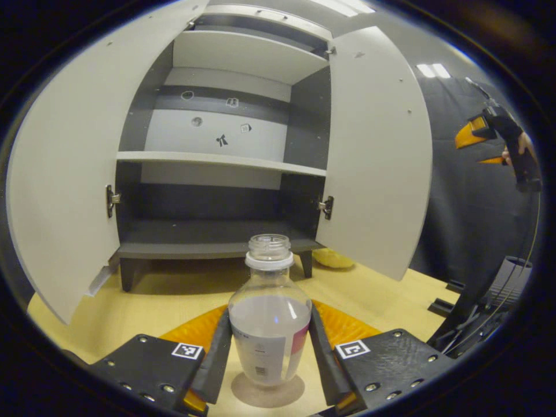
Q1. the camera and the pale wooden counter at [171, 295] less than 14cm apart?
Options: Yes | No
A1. No

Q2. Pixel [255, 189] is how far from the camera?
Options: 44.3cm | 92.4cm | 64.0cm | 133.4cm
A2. 64.0cm

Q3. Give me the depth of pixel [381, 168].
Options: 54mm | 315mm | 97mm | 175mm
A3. 315mm

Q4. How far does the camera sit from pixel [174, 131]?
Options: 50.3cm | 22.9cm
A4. 50.3cm

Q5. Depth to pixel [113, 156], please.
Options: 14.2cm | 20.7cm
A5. 20.7cm

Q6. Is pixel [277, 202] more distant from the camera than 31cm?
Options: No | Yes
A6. Yes

